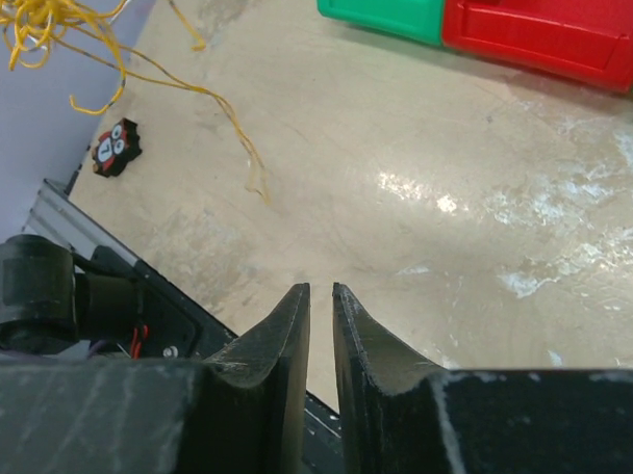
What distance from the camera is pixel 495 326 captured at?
0.835ft

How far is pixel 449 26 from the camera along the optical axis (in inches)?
10.70

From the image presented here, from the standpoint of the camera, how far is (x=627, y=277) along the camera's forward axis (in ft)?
0.738

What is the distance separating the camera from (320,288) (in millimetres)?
326

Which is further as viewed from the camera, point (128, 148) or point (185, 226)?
point (128, 148)

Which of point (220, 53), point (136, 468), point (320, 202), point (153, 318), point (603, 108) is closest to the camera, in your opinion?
point (136, 468)

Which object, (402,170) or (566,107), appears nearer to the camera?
(566,107)

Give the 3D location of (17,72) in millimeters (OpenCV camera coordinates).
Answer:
(-375, -206, 516)

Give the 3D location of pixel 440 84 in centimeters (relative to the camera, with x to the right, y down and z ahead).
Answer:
(9.4, -11.5, 30.8)

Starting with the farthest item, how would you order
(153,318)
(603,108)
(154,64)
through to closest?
(154,64) > (153,318) > (603,108)

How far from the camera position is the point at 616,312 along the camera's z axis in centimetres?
22.4

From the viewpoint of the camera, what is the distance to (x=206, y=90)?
0.451 metres

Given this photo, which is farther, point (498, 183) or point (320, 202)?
point (320, 202)

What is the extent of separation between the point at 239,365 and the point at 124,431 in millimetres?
45

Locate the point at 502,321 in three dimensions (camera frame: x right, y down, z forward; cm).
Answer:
(11.7, 5.3, 25.3)

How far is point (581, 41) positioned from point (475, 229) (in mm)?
122

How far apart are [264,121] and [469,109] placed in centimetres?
19.1

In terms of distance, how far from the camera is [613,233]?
232mm

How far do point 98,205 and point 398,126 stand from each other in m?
0.394

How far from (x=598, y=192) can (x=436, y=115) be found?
12.0 centimetres

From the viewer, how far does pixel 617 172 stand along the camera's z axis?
237 mm

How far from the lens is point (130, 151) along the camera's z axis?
48.4cm

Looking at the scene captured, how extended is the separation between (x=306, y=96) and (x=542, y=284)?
25.2 centimetres
